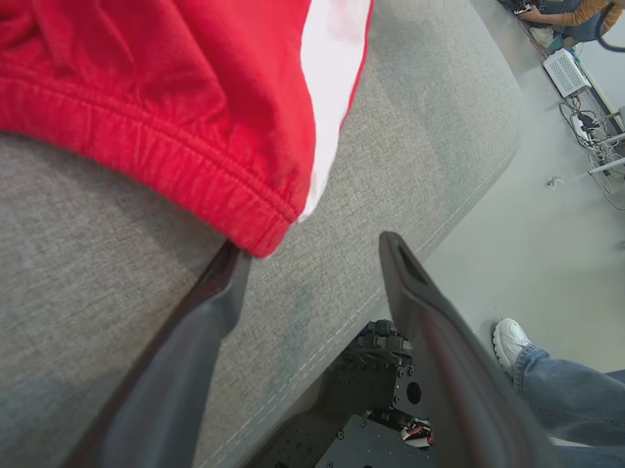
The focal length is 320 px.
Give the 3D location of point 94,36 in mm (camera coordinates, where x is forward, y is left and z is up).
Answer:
(78, 57, 52)

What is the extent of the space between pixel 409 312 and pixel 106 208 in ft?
0.306

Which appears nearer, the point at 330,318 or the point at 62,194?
the point at 62,194

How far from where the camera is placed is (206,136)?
8.9cm

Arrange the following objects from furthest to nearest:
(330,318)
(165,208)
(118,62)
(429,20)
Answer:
(429,20) > (330,318) > (165,208) > (118,62)

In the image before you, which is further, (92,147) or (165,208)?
(165,208)

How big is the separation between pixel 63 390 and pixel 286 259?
0.083 m

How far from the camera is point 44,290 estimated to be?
82 mm

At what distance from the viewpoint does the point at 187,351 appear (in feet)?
0.224

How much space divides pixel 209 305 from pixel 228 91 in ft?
0.198

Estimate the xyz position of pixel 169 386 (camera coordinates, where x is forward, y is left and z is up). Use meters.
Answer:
(0.062, 0.028, -0.030)

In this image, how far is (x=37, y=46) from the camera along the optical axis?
75 millimetres

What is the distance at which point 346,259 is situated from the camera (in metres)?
0.158

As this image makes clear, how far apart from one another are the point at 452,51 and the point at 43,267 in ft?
1.138

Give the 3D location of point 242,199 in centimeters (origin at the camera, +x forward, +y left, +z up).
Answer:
(9.3, 2.1, 1.0)

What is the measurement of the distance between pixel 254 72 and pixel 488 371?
0.314 feet

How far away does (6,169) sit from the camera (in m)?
0.079

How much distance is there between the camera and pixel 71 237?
0.087 m

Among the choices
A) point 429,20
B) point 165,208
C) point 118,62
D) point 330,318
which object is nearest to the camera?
point 118,62

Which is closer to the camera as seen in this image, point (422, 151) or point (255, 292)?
point (255, 292)

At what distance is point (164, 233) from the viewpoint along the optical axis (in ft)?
0.343

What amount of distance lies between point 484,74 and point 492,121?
6.0cm

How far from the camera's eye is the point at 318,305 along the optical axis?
0.469 feet
